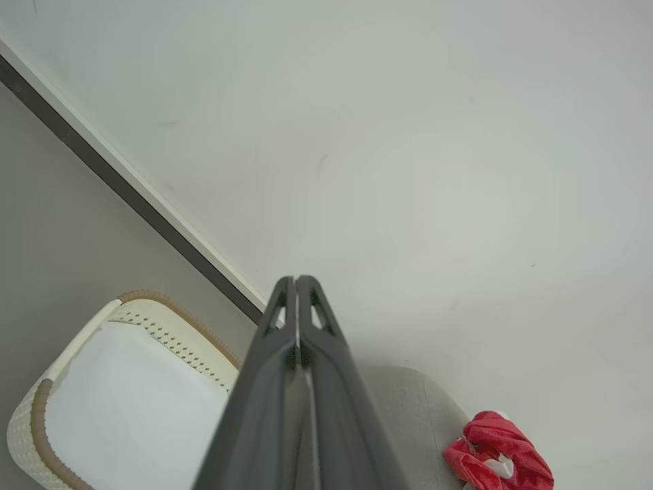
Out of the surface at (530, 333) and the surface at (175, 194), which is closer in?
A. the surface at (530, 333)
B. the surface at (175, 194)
B
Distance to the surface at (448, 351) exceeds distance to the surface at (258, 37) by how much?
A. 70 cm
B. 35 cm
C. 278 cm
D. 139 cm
B
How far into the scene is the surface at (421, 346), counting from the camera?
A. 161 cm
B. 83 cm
B
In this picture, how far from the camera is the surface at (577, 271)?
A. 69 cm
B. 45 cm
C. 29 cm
A
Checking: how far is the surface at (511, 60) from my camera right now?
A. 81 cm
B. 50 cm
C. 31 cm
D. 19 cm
B
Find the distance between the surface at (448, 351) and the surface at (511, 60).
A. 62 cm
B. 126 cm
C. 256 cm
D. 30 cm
A
